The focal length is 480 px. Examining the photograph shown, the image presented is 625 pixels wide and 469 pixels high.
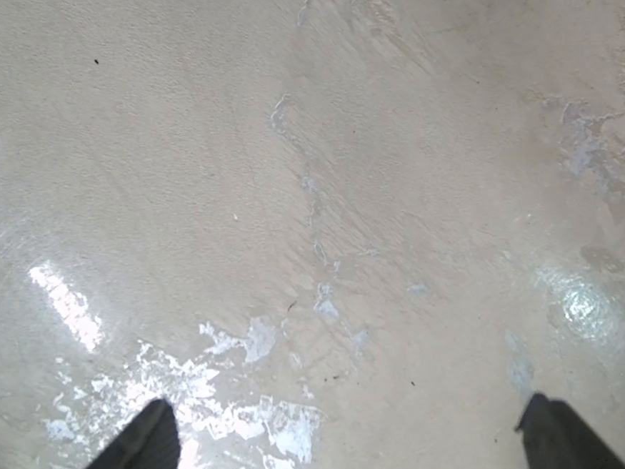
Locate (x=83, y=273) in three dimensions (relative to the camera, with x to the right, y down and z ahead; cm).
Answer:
(-9.9, 1.4, 23.0)

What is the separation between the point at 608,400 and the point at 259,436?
192mm

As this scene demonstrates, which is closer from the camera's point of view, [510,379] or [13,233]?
[13,233]

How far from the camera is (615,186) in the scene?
0.254 meters

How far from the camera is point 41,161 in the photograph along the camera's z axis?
0.728 ft

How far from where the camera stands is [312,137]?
23.4 centimetres

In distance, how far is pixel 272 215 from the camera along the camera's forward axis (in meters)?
0.237

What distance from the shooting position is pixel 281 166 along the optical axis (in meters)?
0.234

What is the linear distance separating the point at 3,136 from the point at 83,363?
98mm

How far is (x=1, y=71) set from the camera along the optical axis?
0.215 m

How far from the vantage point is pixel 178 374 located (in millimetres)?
241

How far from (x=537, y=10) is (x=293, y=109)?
144 millimetres

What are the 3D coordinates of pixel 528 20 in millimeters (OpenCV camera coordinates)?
(119, -109, 237)

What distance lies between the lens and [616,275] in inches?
10.28

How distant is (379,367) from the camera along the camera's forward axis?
25.2 cm

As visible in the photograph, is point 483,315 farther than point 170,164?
Yes

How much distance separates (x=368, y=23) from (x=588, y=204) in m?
0.154

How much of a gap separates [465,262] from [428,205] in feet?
0.115

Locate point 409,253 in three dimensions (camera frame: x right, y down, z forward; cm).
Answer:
(5.1, 0.8, 24.6)

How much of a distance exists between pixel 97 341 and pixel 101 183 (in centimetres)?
6.5

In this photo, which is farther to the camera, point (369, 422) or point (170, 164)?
point (369, 422)
